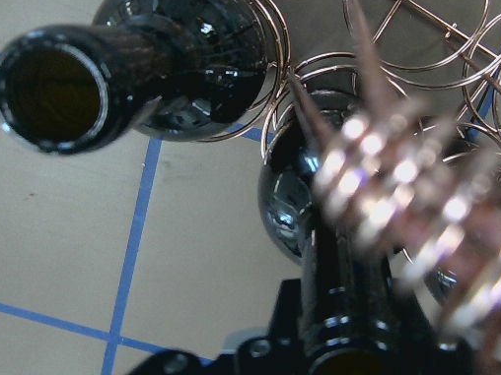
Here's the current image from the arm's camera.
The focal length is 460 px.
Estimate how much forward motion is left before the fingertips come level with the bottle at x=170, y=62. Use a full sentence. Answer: The forward distance from the fingertips along the gripper's pointing direction to the bottle at x=170, y=62 is 0.8 in.
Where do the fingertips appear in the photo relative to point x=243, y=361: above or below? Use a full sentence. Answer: In the photo, the fingertips are above point x=243, y=361.
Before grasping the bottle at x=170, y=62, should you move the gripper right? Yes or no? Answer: No.
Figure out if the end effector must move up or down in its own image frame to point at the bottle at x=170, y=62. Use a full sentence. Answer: Going by the hand-eye camera, the hand must shift toward the bottle at x=170, y=62 up.
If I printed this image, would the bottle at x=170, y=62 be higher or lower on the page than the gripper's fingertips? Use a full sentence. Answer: The bottle at x=170, y=62 is higher in the image.
